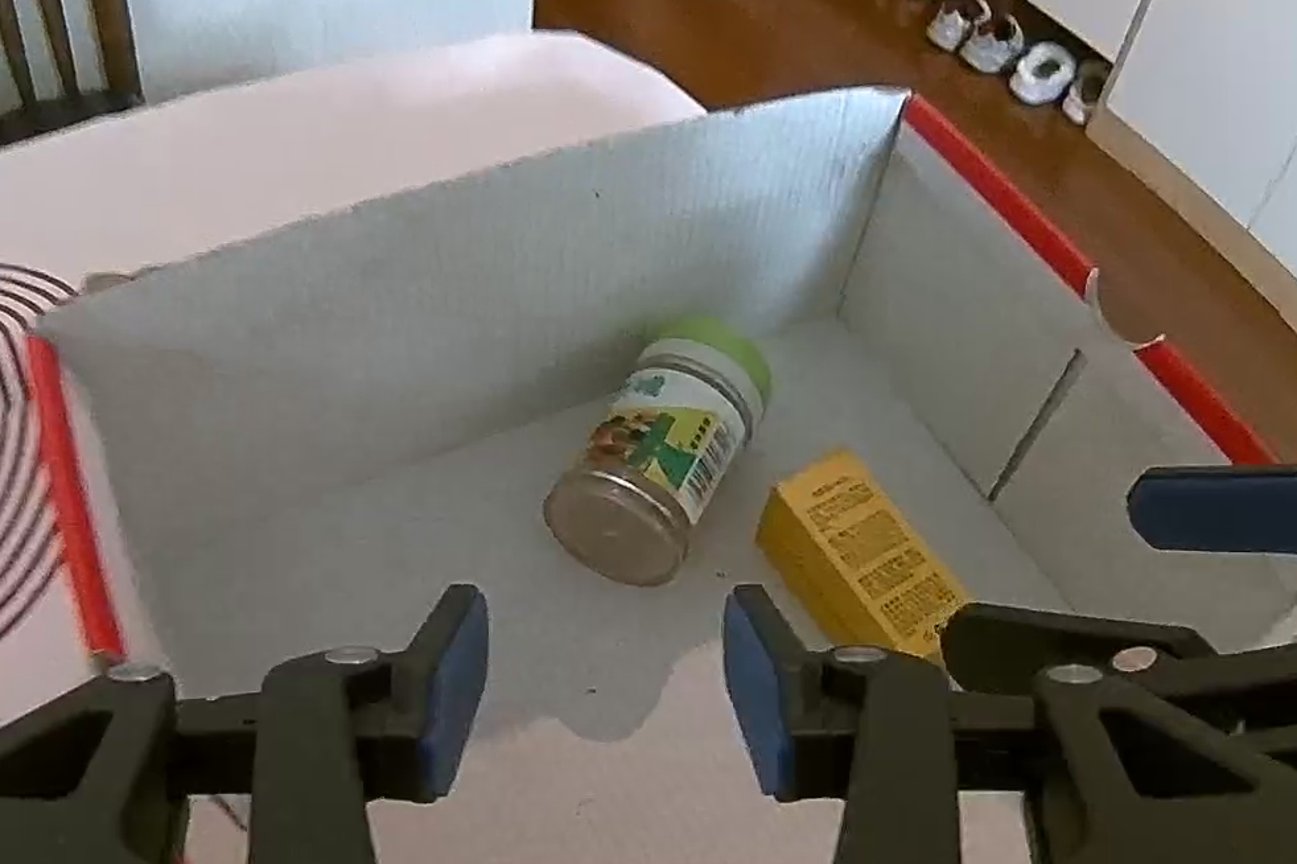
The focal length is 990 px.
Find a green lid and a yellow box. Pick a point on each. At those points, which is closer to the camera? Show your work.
Green lid: at (700, 329), depth ≈ 32.3 cm
Yellow box: at (840, 543), depth ≈ 29.1 cm
Compare the depths: 29.1 < 32.3
Closer to the camera: yellow box
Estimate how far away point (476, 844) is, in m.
0.251
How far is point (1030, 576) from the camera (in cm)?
32.4
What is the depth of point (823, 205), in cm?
34.4
